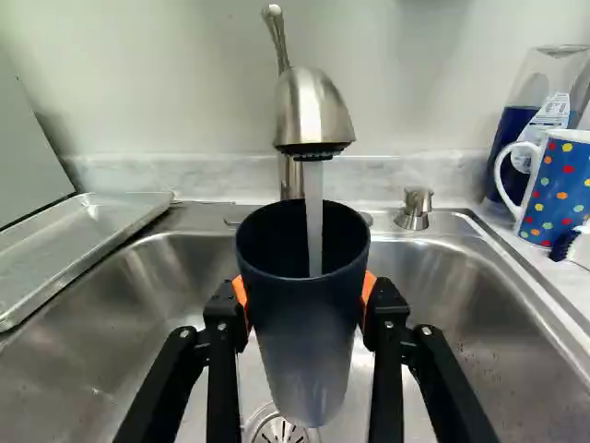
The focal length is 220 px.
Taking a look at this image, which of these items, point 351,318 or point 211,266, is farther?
point 211,266

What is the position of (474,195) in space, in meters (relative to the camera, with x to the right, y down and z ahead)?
(0.321, -0.068, 0.410)

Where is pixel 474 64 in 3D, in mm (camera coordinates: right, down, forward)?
(267, -261, 334)

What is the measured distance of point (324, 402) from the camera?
153 mm

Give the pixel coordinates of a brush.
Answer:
[579, 247]

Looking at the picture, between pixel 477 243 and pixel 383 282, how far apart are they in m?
0.270

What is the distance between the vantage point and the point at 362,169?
414 mm

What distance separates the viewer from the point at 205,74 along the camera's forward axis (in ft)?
1.247

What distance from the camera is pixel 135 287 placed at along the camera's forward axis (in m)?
0.350

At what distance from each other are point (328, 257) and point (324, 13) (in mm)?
379

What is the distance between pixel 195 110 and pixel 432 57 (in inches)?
16.29

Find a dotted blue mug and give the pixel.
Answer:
(558, 188)

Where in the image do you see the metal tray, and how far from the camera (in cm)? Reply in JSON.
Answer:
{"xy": [88, 231], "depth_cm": 38.7}

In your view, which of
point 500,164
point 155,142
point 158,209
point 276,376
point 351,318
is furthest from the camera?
point 155,142

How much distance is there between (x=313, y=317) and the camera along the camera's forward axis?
10.2 cm

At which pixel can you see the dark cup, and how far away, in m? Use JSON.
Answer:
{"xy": [300, 341], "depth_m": 0.112}

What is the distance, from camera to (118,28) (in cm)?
35.3

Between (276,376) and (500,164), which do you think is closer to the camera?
(276,376)

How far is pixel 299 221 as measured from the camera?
166 mm

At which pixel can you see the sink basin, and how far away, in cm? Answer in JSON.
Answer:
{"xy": [442, 305], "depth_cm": 33.5}

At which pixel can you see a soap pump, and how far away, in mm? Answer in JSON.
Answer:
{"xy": [415, 207], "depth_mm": 347}

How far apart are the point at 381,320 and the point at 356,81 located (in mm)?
388

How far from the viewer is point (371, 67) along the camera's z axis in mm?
352
